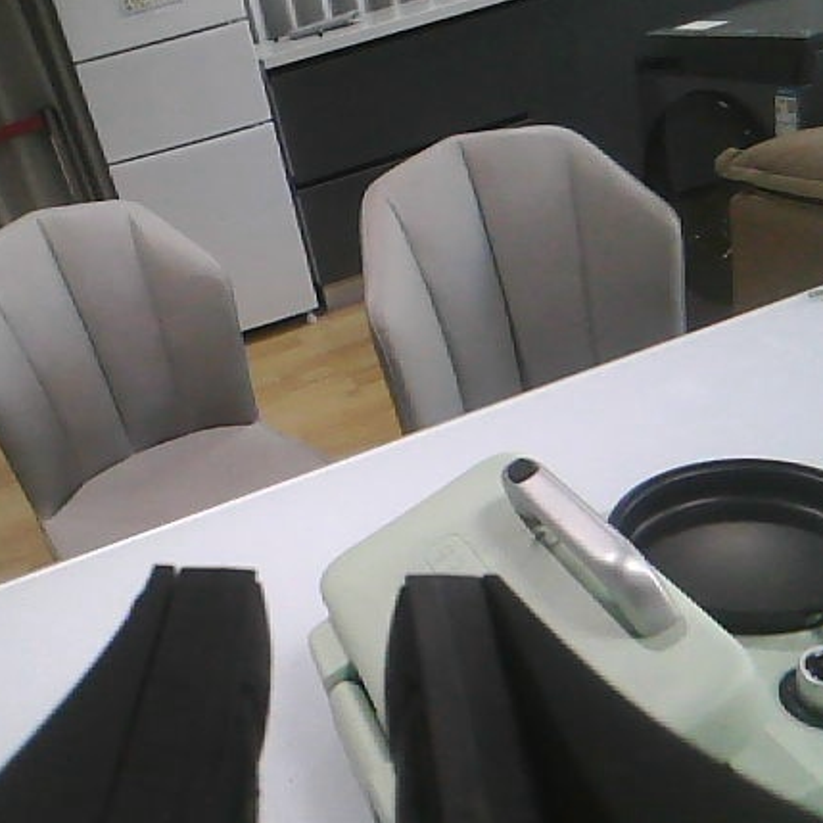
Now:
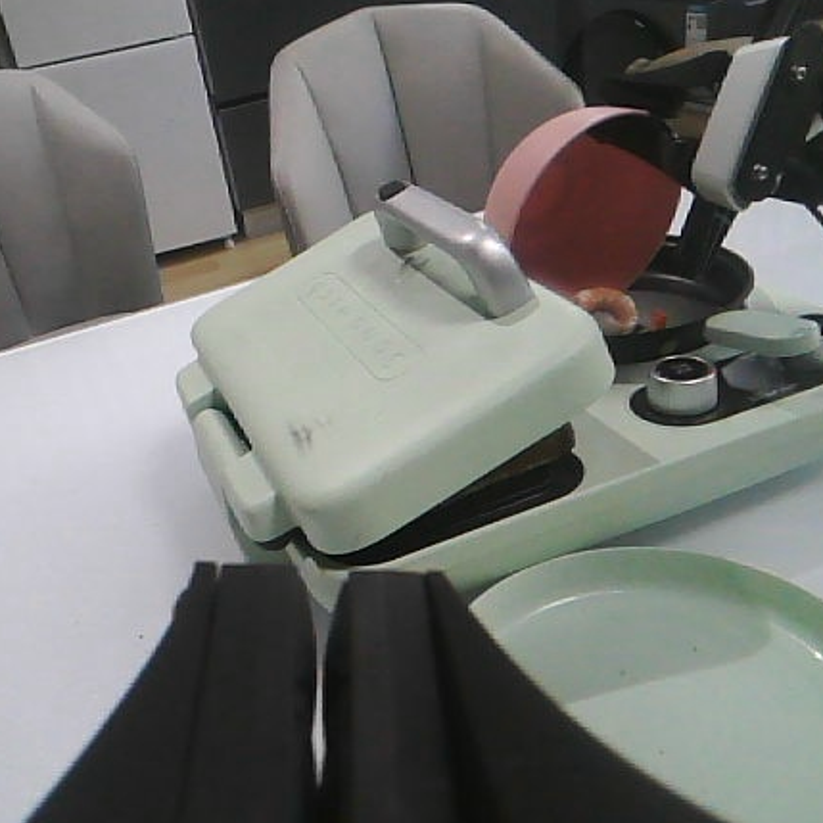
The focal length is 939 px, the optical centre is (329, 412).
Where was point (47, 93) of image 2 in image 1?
[145, 224]
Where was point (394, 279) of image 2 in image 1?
[526, 558]
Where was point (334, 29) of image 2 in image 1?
[422, 160]
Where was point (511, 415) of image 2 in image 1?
hidden
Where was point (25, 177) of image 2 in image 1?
[125, 304]
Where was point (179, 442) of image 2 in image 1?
[305, 666]
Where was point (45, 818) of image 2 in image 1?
on the gripper
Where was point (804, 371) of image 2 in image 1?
out of view
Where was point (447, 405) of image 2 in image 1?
hidden
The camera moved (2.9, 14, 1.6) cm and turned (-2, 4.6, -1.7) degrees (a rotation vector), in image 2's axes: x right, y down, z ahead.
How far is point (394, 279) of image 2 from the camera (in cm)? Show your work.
Match in image 1: (526, 558)
Lens distortion: small
Without the rotation = (526, 558) rotated by (2, -4.6, 1.7) degrees = (444, 527)
Parallax in y = 527 − 279 = 248 px
Pixels from centre = 527 − 412 = 115 px
Depth = (focal length × move down − pixels from centre × move ahead) / parallax = (939 × 14 − 115 × 1.6) / 248 = (13146 − 184) / 248 = 12962 / 248 = 52.3 cm
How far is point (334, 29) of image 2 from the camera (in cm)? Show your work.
Match in image 1: (422, 160)
Lens distortion: small
Without the rotation = (422, 160) rotated by (2, -4.6, 1.7) degrees = (355, 128)
Parallax in y = 128 − 29 = 99 px
Pixels from centre = 128 − 412 = -284 px
Depth = (focal length × move down − pixels from centre × move ahead) / parallax = (939 × 14 − (-284) × 1.6) / 99 = (13146 − (-454.4)) / 99 = 13600.4 / 99 = 137.4 cm
